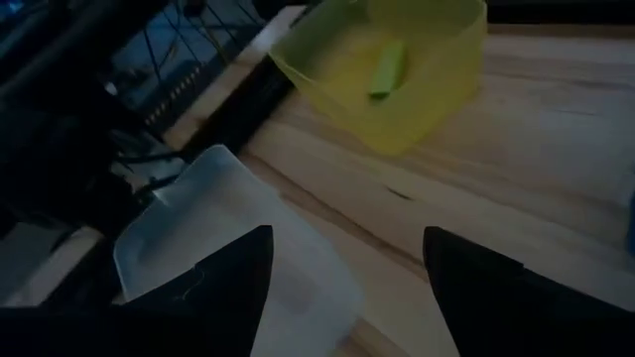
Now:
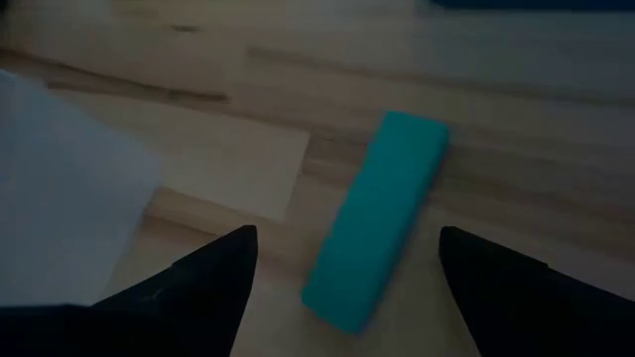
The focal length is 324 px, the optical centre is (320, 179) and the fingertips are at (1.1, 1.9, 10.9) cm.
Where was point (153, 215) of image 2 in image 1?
[353, 340]
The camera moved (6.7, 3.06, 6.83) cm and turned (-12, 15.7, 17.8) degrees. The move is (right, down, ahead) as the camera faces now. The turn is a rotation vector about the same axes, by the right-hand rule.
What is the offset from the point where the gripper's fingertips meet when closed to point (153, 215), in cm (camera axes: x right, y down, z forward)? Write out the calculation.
Match in image 1: (353, 340)
Lens distortion: small
Corrected for the turn = (353, 340) rotated by (12, -15.7, -17.8) degrees = (300, 259)
Shift in x = 300 - 153 = 147 px
Pixels from centre = 300 - 320 = -20 px
Depth = (focal length * move right - pixels from centre * move ahead) / shift = (324 * 6.7 - (-20) * 6.83) / 147 = (2170.8 - (-136.6)) / 147 = 2307.4 / 147 = 15.7 cm
Right of the camera = (x - centre x) * depth / focal length = (153 - 320) * 15.7 / 324 = -8.1 cm
Down from the camera = (y - centre y) * depth / focal length = (215 - 179) * 15.7 / 324 = 1.7 cm
Offset = (right, down, depth) - fingertips = (-8.1, 1.7, 15.7) - (1.1, 1.9, 10.9) = (-9.2, -0.2, 4.8) cm
If I closed now, would that point be between the fingertips? no
